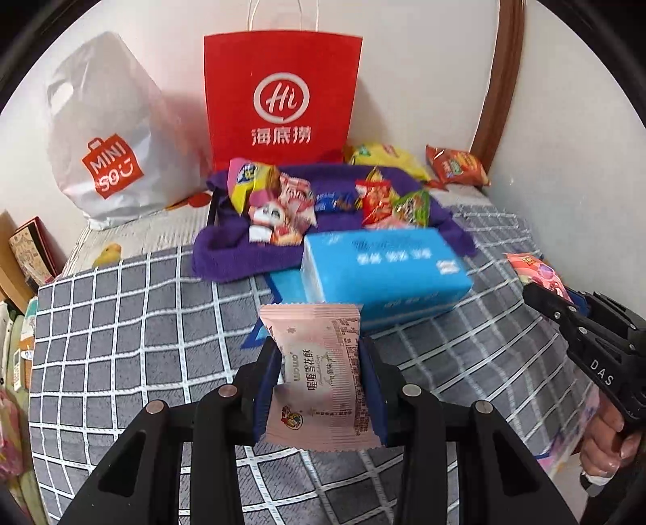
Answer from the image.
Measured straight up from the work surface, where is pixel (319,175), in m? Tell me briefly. It's 0.018 metres up.
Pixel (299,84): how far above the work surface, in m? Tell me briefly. Its height is 0.174 metres.
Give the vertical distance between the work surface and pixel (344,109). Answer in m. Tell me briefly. It's 0.135 metres up.
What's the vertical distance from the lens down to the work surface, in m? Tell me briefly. It's 0.202 metres up.
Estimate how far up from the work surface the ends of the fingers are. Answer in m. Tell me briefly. I'd estimate 0.081 metres.
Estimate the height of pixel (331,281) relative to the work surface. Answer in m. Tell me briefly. It's 0.054 metres up.
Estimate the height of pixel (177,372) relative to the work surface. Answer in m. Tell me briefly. It's 0.000 metres up.
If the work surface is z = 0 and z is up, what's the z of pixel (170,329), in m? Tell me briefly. It's 0.000 metres up.
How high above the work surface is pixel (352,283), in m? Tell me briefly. It's 0.055 metres up.
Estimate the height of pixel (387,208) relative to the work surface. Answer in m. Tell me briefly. It's 0.029 metres up.
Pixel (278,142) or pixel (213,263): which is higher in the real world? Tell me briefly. It's pixel (278,142).
